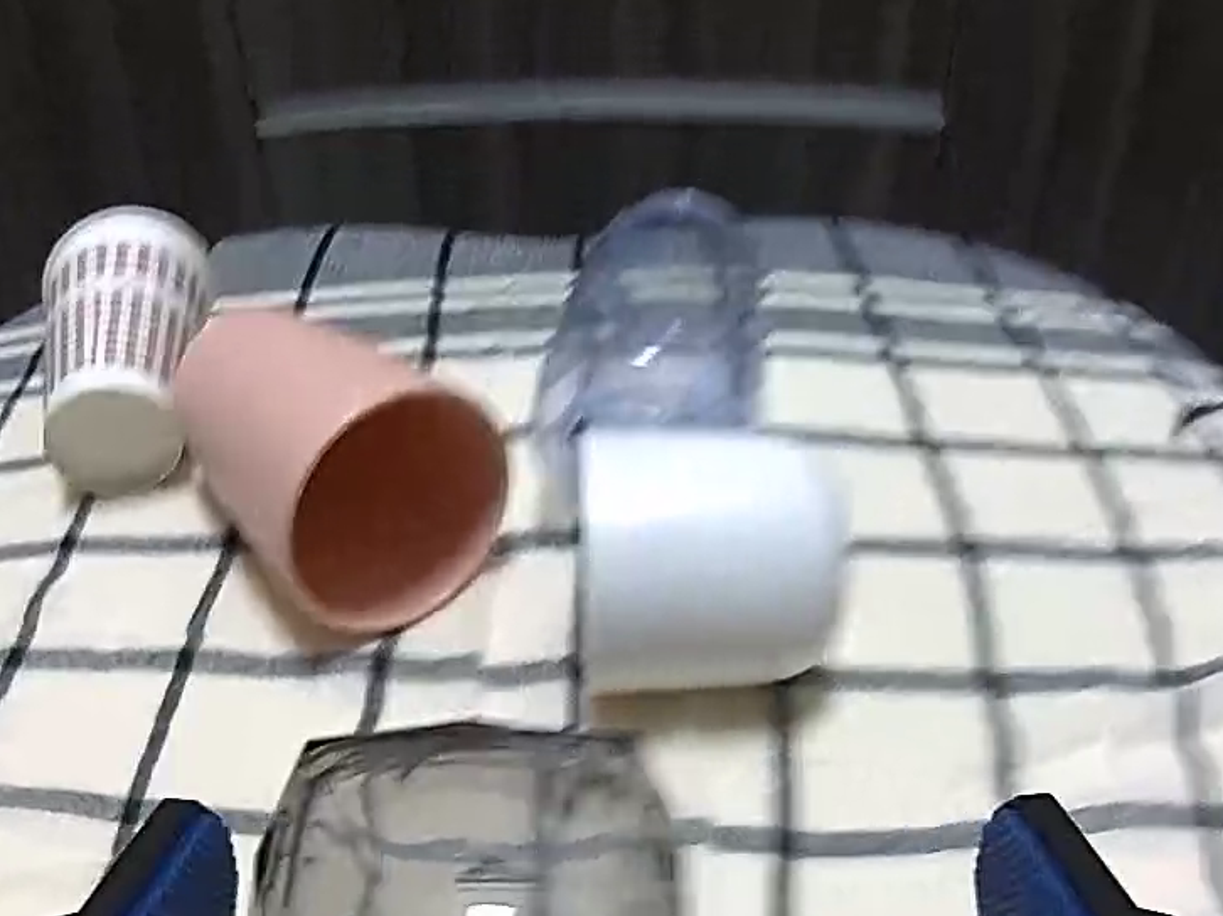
true width of the white cup at pixel column 716, row 537	6.6cm.
the pink cup at pixel column 359, row 477 compared to the white cup at pixel column 716, row 537, nearer	The white cup.
width of the pink cup at pixel column 359, row 477	6.8cm.
